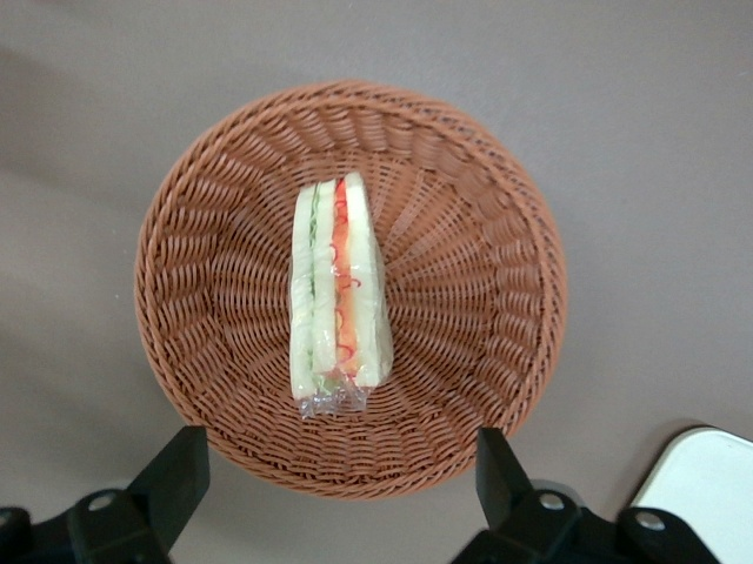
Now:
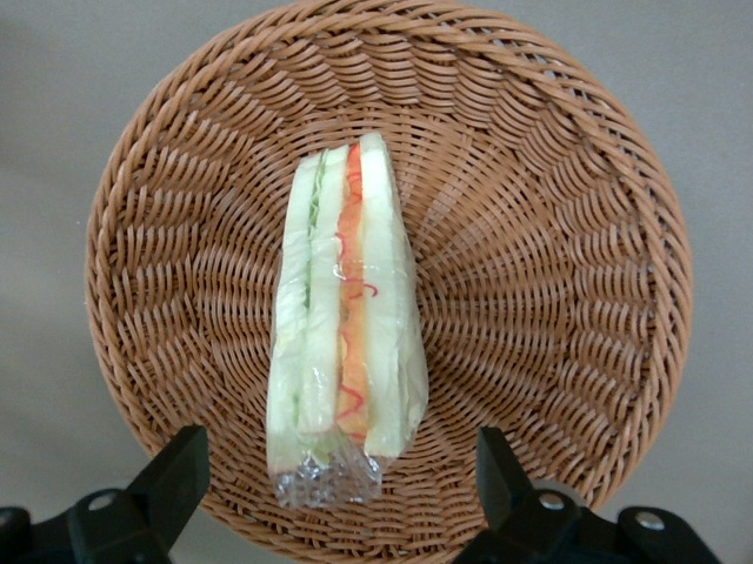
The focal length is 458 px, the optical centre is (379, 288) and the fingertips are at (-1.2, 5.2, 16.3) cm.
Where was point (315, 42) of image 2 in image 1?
[315, 112]
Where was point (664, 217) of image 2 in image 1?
[547, 237]
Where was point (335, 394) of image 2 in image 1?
[335, 349]
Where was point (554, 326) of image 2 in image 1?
[482, 310]
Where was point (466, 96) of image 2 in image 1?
[419, 150]
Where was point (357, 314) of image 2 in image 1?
[347, 298]
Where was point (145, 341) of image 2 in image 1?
[176, 324]
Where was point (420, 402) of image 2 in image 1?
[388, 360]
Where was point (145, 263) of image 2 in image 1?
[178, 264]
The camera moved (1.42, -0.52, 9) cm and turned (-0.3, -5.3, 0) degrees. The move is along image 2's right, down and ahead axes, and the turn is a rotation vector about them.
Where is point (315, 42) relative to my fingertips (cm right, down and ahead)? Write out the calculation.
Match in image 1: (315, 112)
Lens distortion: small
With the camera's turn undone = (315, 112) rotated by (0.3, 5.3, 0) degrees = (358, 111)
Shift in y = 111 - 42 = 69 px
Pixels from centre = 111 - 288 = -177 px
Depth = (focal length * move down - pixels from centre * move ahead) / shift = (458 * (-0.52) - (-177) * 9) / 69 = (-238.16 - (-1593)) / 69 = 1354.84 / 69 = 19.6 cm
Right of the camera = (x - centre x) * depth / focal length = (315 - 379) * 19.6 / 458 = -2.7 cm
Down from the camera = (y - centre y) * depth / focal length = (42 - 288) * 19.6 / 458 = -10.5 cm
From the fingertips = (right, down, depth) - fingertips = (-2.7, -10.5, 19.6) - (-1.2, 5.2, 16.3) = (-1.5, -15.7, 3.3) cm
Between the fingers? no
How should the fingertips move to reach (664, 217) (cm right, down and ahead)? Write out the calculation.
Match in image 1: (547, 237)
Lens distortion: small
With the camera's turn undone = (547, 237) rotated by (0.3, 5.3, 0) degrees = (597, 232)
Shift in x = 597 - 664 = -67 px
Pixels from centre = 597 - 379 = 218 px
Depth = (focal length * move right - pixels from centre * move ahead) / shift = (458 * 1.42 - 218 * 9) / (-67) = (650.36 - 1962) / (-67) = -1311.64 / (-67) = 19.6 cm
Right of the camera = (x - centre x) * depth / focal length = (664 - 379) * 19.6 / 458 = 12.2 cm
Down from the camera = (y - centre y) * depth / focal length = (217 - 288) * 19.6 / 458 = -3.0 cm
From the fingertips = (right, down, depth) - fingertips = (12.2, -3.0, 19.6) - (-1.2, 5.2, 16.3) = (13.4, -8.2, 3.3) cm
Between the fingers? no
